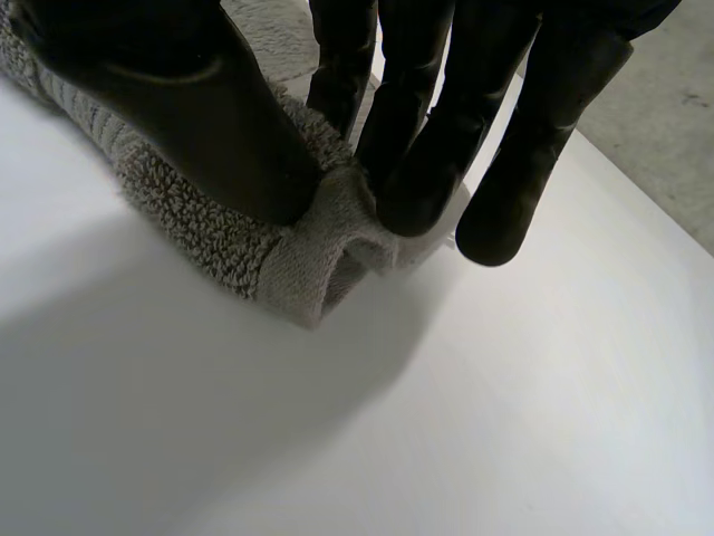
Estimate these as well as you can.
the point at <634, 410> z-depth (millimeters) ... 228
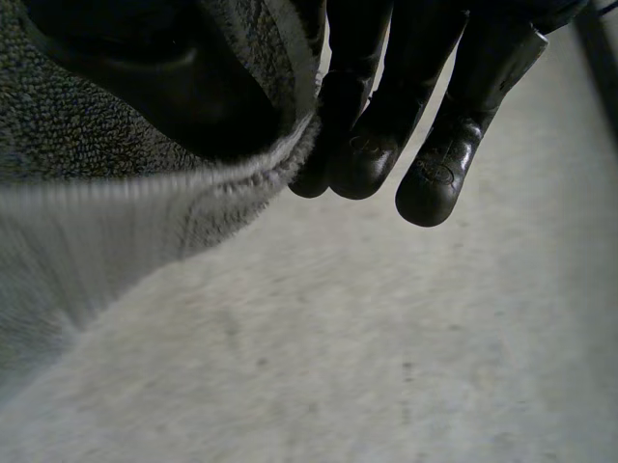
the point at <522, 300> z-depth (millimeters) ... 769
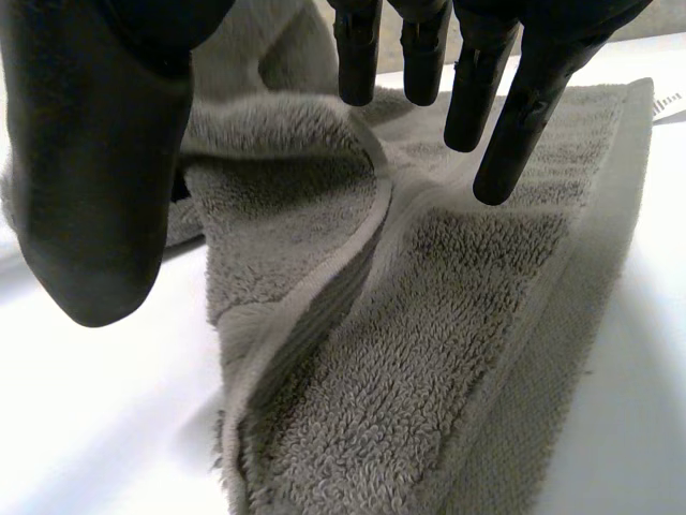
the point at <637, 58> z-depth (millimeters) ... 461
